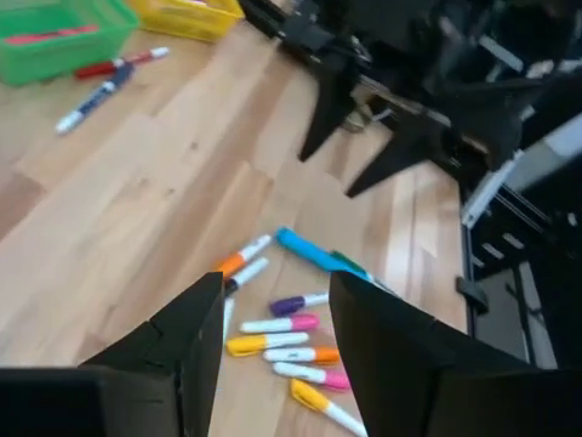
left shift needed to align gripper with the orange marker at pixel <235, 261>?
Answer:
Yes
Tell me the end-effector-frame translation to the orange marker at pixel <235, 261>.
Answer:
Left: 0.8 inches, down: 4.2 inches, forward: 9.6 inches
